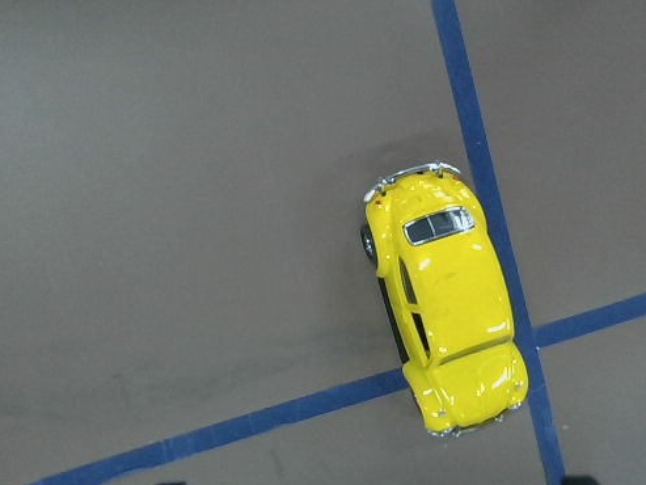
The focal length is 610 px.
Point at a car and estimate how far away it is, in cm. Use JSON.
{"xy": [429, 247], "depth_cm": 22.7}
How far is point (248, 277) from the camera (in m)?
0.25
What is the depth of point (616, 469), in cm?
28.2
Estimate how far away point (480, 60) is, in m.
0.26
